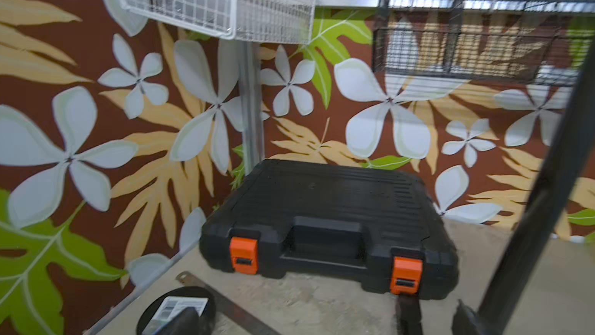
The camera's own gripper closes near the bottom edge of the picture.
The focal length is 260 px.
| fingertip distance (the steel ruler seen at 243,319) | 0.28 m |
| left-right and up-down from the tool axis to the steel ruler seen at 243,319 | left: 0.11 m; down: 0.21 m |
